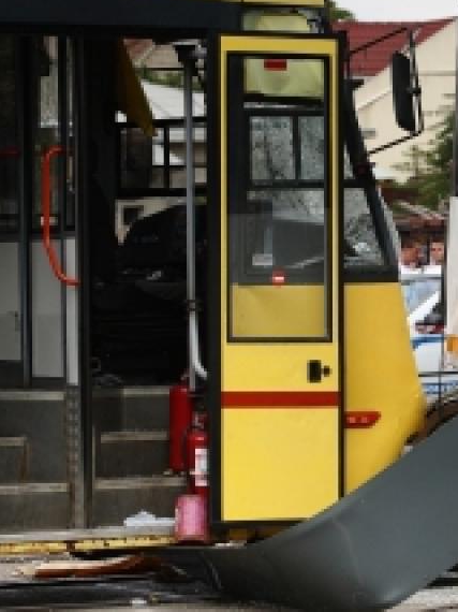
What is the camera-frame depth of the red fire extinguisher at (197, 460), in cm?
1035.9
